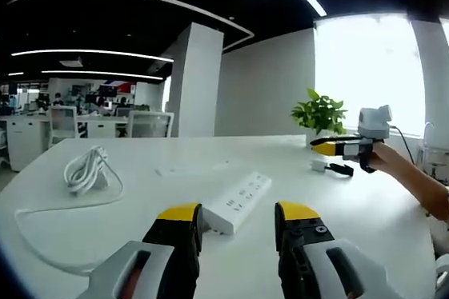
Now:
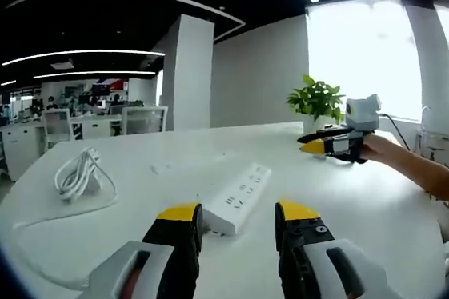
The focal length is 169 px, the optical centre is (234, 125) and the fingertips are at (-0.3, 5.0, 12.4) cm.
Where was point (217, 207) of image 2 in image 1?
[217, 208]
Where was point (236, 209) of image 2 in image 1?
[236, 211]
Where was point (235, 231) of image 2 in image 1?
[234, 230]
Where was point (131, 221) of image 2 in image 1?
[135, 218]
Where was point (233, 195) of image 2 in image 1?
[233, 199]
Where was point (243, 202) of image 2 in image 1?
[243, 206]
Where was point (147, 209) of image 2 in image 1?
[151, 207]
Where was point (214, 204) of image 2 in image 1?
[214, 205]
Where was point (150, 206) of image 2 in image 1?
[152, 206]
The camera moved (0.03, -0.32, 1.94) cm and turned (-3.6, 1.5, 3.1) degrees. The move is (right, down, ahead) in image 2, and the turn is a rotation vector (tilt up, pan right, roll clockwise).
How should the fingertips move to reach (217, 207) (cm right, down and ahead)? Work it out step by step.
Same point in image 1: (217, 208)
Lens distortion: too large to triangulate
Depth ≈ 19.7 cm
Right of the camera ≈ -2.2 cm
Down from the camera ≈ 10.5 cm
From the fingertips = (right, down, depth) - fingertips = (-2.2, 10.5, 19.7) - (-0.3, 5.0, 12.4) = (-1.9, 5.5, 7.3) cm
Would the fingertips close on that exact spot? no
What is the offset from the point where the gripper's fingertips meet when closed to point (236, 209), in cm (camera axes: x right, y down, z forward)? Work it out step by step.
Same point in image 1: (236, 211)
Lens distortion: too large to triangulate
Depth ≈ 20.3 cm
Right of the camera ≈ 0.2 cm
Down from the camera ≈ 11.0 cm
From the fingertips = (right, down, depth) - fingertips = (0.2, 11.0, 20.3) - (-0.3, 5.0, 12.4) = (0.5, 6.0, 7.9) cm
Would the fingertips close on that exact spot? no
